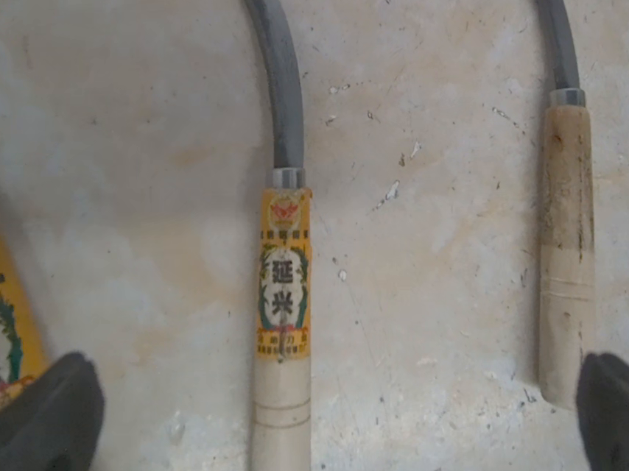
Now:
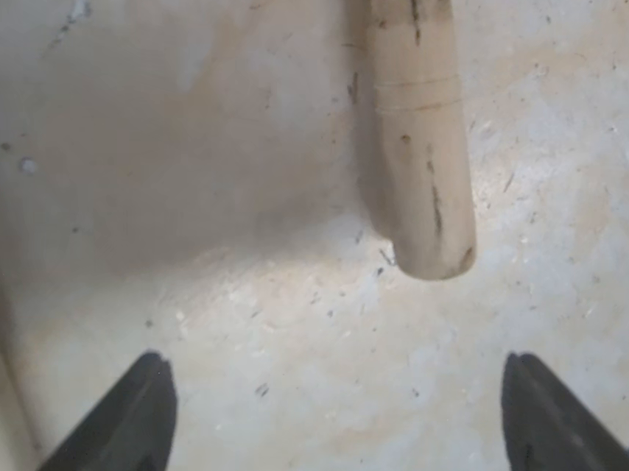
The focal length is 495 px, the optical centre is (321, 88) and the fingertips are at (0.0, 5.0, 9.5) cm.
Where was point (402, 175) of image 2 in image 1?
[561, 336]
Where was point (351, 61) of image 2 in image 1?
[524, 260]
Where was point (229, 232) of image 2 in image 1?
[440, 349]
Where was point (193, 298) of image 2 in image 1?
[410, 389]
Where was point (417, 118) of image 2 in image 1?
[574, 304]
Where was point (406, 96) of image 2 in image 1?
[569, 290]
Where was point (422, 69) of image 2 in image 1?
[580, 276]
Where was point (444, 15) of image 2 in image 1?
[592, 249]
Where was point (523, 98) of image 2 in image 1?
[616, 310]
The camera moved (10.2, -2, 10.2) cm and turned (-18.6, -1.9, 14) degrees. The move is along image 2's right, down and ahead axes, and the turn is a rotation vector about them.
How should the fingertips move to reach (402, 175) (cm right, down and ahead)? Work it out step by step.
Match in image 1: (561, 336)
Lens distortion: small
With the camera's turn undone = (561, 336) rotated by (18.6, 1.9, -14) degrees = (592, 101)
Disparity in x = 592 - 402 = 190 px
Pixels from centre = 592 - 321 = 271 px
Depth = (focal length · move right - pixels from centre · move ahead) / disparity = (495 · 10.2 - 271 · 10.2) / 190 = (5049 - 2764.2) / 190 = 2284.8 / 190 = 12.0 cm
Right of the camera = (x - centre x) · depth / focal length = (402 - 321) · 12.0 / 495 = 2.0 cm
Down from the camera = (y - centre y) · depth / focal length = (175 - 88) · 12.0 / 495 = 2.1 cm
From the fingertips = (right, down, depth) - fingertips = (2.0, 2.1, 12.0) - (0.0, 5.0, 9.5) = (2.0, -2.9, 2.5) cm
Between the fingers? no
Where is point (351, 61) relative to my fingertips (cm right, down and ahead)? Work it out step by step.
Match in image 1: (524, 260)
Lens distortion: small
With the camera's turn undone = (524, 260) rotated by (18.6, 1.9, -14) degrees = (550, 42)
Disparity in x = 550 - 351 = 199 px
Pixels from centre = 550 - 321 = 229 px
Depth = (focal length · move right - pixels from centre · move ahead) / disparity = (495 · 10.2 - 229 · 10.2) / 199 = (5049 - 2335.8) / 199 = 2713.2 / 199 = 13.6 cm
Right of the camera = (x - centre x) · depth / focal length = (351 - 321) · 13.6 / 495 = 0.8 cm
Down from the camera = (y - centre y) · depth / focal length = (61 - 88) · 13.6 / 495 = -0.7 cm
From the fingertips = (right, down, depth) - fingertips = (0.8, -0.7, 13.6) - (0.0, 5.0, 9.5) = (0.8, -5.7, 4.1) cm
Between the fingers? no
